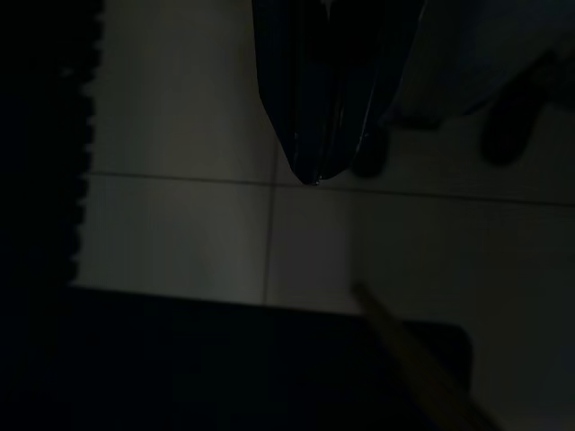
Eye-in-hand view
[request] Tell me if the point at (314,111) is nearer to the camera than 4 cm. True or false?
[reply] false
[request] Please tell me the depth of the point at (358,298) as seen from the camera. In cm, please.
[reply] Somewhere near 64 cm.
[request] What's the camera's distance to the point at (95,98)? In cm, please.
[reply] Depth: 78 cm.
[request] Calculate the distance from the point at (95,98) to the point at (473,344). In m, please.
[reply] They're about 0.95 m apart.
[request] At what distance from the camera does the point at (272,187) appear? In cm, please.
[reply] Looks like 72 cm.
